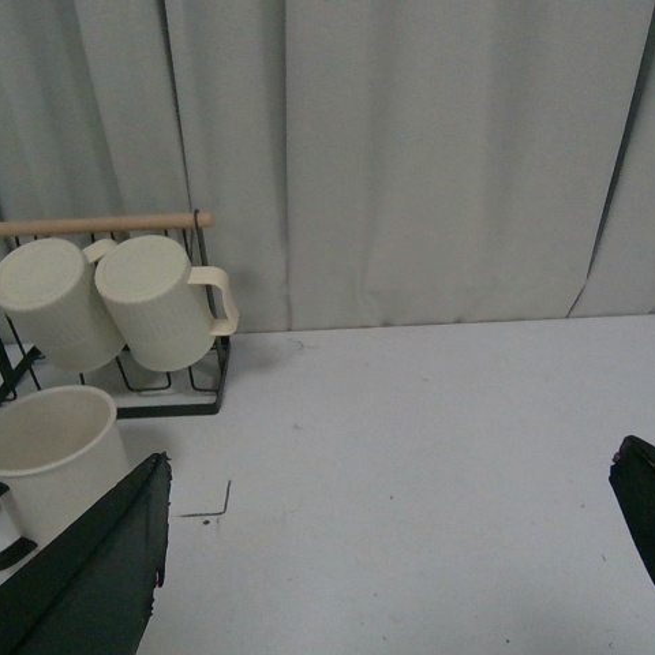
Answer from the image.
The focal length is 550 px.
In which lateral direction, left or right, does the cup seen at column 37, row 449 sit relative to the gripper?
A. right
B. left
B. left
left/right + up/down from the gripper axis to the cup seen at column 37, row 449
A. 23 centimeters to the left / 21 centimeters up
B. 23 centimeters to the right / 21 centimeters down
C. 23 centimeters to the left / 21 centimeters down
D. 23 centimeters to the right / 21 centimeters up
C. 23 centimeters to the left / 21 centimeters down
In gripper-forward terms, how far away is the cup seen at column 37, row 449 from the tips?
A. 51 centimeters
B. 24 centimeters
B. 24 centimeters
